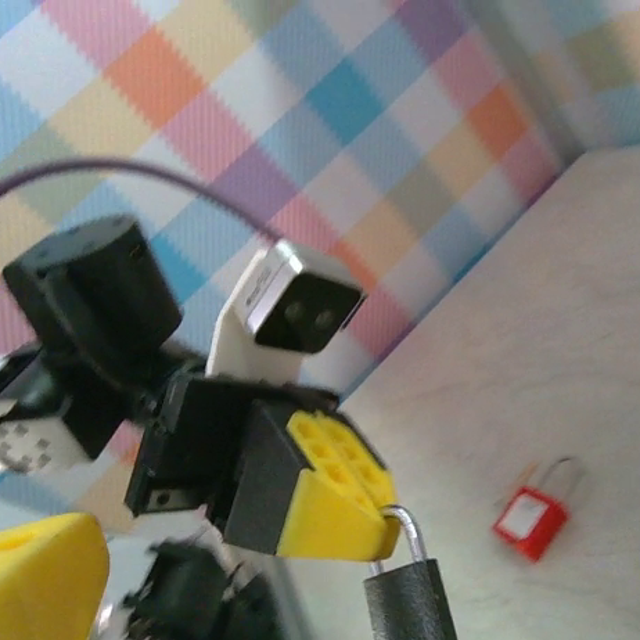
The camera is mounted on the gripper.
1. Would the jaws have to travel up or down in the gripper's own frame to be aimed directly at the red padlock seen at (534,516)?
down
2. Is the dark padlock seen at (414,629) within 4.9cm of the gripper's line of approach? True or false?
false
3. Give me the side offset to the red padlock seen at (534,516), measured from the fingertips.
right 12.3cm
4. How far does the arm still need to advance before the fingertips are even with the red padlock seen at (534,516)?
about 23.7cm
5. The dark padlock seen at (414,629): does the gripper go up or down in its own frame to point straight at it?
down
